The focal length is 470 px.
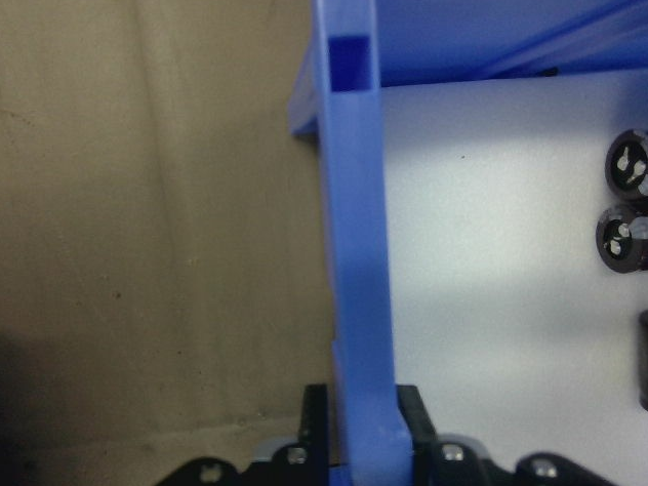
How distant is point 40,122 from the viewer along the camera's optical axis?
0.209 meters

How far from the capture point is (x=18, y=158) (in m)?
0.211

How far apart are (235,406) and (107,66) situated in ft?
0.567

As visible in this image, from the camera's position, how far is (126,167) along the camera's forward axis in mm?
216

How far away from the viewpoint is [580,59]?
18.8 centimetres

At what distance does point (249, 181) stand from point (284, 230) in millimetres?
28

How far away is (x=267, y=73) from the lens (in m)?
0.215

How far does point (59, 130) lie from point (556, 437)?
28.3 centimetres

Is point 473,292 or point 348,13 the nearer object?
point 348,13

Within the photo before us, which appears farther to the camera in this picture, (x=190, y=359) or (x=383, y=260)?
(x=190, y=359)

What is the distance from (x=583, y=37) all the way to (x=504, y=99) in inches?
2.18

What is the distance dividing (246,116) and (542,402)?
0.668 feet

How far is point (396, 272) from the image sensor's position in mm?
217

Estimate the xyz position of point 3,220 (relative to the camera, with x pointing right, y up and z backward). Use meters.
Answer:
(-0.145, 0.010, -0.215)

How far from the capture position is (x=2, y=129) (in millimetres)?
208

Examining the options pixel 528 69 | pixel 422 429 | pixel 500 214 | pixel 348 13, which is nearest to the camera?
pixel 348 13

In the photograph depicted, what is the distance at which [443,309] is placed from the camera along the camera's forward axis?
22.4 centimetres

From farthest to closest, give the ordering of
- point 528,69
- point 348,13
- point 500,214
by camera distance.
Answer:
point 500,214 > point 528,69 > point 348,13

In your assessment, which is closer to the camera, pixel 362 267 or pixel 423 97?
pixel 362 267

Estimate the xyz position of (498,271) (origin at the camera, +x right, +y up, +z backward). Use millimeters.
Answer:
(83, -13, -223)

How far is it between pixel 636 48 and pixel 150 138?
20.2 centimetres

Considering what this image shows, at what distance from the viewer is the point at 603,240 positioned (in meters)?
0.217

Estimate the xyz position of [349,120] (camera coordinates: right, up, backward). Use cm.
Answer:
(0.5, 2.4, -9.3)
